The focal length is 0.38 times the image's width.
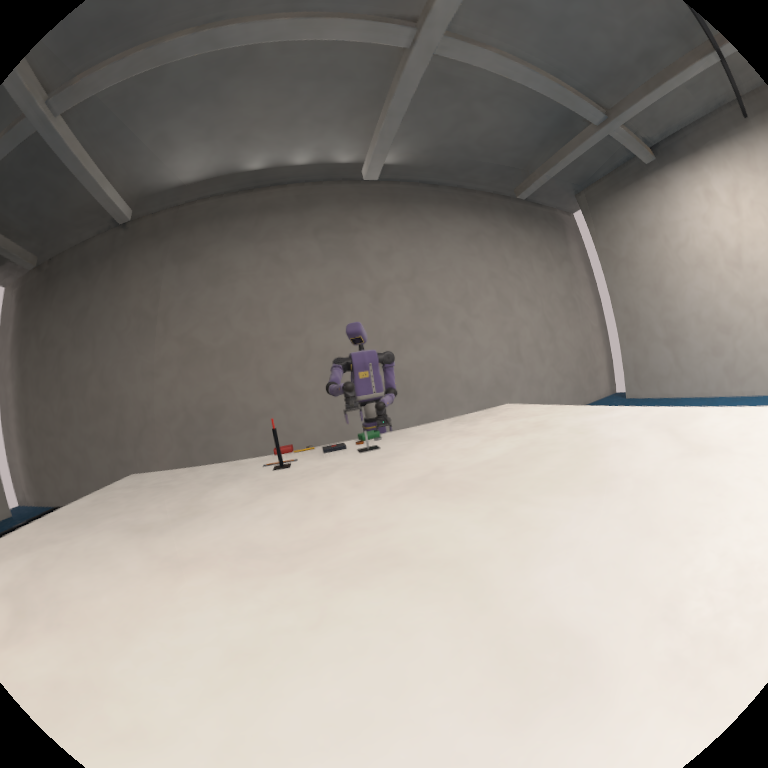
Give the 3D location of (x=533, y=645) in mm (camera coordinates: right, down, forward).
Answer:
(156, 273, 190)

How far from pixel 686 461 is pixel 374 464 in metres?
1.004

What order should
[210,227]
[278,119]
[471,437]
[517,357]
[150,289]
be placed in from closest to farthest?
[471,437] → [278,119] → [150,289] → [210,227] → [517,357]

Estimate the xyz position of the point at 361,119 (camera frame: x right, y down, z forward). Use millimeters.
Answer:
(-257, -3025, 2381)

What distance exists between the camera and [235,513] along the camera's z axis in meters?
0.710

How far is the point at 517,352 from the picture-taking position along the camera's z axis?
13.520ft

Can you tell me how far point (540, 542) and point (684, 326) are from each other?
200.50 inches

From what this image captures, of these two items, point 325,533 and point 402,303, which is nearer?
point 325,533

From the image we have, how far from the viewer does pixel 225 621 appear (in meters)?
0.277

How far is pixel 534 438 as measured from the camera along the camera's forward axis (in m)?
0.971

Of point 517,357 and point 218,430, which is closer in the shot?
point 218,430

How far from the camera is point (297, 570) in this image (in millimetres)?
425

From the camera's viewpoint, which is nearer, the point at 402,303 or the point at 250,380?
the point at 250,380

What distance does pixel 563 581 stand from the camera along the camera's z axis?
0.272 meters

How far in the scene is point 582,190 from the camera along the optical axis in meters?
3.857

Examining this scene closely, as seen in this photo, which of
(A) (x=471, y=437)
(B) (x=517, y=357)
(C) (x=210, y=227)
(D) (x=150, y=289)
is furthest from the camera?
(B) (x=517, y=357)

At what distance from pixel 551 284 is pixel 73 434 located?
26.317ft

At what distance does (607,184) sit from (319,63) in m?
4.981

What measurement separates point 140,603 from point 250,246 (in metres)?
3.852

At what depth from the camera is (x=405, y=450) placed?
1210 mm

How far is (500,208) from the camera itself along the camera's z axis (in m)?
4.230

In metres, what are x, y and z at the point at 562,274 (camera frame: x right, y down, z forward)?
(3.345, -2.052, 4.526)

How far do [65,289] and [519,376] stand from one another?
7253 mm
